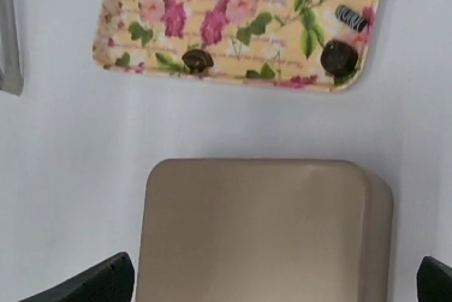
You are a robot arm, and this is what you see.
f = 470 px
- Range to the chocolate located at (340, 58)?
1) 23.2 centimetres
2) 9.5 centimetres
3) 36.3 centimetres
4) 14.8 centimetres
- 3
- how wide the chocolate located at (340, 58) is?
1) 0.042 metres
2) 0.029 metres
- 2
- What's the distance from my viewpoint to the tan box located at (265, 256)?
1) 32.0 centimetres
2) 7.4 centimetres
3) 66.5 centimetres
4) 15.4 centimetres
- 1
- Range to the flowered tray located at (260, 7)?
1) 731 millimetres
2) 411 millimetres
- 2
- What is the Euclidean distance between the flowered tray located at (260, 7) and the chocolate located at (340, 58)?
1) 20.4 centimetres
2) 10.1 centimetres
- 2
